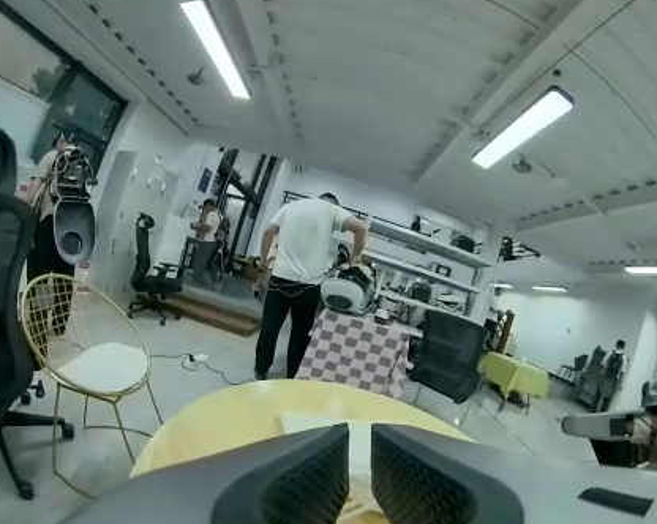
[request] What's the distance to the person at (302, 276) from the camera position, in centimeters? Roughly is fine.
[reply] About 188 cm
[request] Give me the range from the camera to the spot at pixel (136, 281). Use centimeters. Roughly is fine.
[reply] About 243 cm
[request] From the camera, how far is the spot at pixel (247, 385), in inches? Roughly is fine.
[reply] About 16 in
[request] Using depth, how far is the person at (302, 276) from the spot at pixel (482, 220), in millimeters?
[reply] About 3607 mm
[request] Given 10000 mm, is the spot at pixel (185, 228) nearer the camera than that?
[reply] Yes
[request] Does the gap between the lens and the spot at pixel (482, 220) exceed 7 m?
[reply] No
